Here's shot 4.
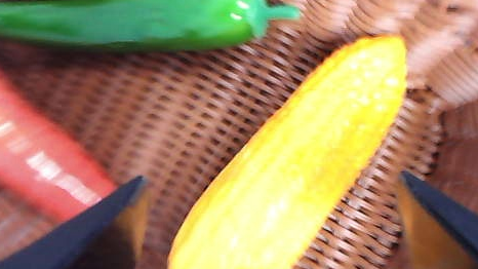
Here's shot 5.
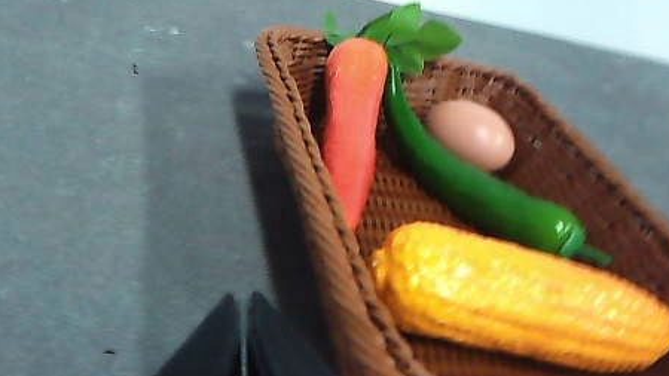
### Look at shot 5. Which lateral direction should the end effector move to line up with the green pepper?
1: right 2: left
1

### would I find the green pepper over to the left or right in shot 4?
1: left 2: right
1

